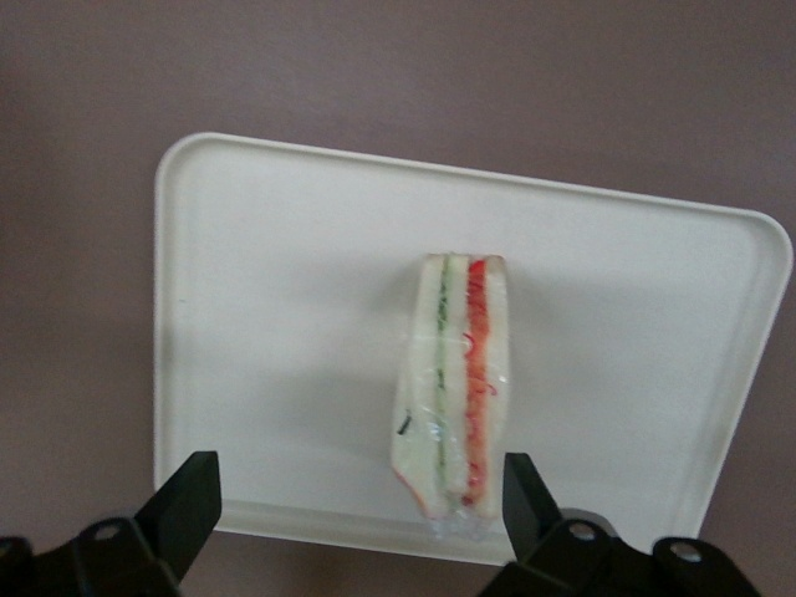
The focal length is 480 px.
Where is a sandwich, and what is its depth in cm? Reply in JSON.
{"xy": [454, 387], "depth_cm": 23.7}
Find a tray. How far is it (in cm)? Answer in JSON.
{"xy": [287, 312], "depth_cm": 30.7}
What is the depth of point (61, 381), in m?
0.323
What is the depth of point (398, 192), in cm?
28.7
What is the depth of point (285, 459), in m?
0.334
